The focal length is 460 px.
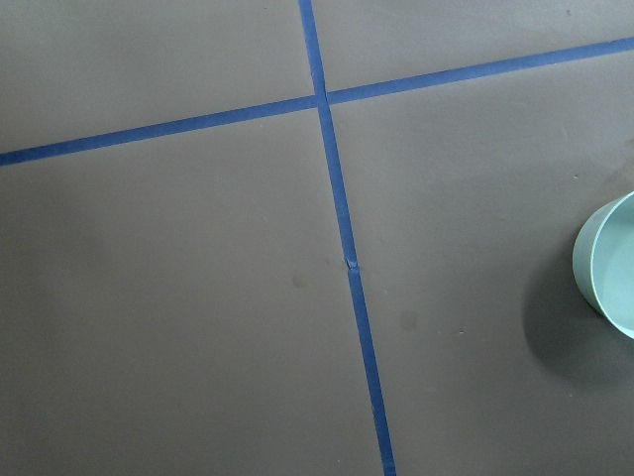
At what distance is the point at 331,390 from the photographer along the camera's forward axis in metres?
0.37

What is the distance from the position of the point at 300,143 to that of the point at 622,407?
336 mm

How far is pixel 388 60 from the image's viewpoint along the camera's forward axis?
359 millimetres

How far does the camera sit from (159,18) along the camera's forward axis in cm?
35.6

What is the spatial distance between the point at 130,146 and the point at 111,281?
0.11m

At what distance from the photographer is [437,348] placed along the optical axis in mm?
369

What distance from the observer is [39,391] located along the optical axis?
0.37 meters

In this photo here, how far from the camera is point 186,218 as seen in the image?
1.189 ft

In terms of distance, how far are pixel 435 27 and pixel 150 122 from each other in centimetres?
23.4

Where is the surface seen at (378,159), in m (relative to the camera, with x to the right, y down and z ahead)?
(0.048, -0.064, 0.362)

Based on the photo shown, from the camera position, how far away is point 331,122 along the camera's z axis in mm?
361

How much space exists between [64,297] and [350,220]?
0.23 m

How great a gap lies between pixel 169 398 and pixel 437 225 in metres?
0.25

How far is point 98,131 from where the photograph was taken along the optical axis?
359mm

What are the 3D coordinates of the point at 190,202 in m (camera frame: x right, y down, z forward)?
(-0.099, -0.030, 0.362)

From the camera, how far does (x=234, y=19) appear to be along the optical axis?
35.6cm

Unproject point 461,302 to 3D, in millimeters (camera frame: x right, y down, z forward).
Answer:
(114, 50, 367)

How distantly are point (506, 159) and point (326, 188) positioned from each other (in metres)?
0.14
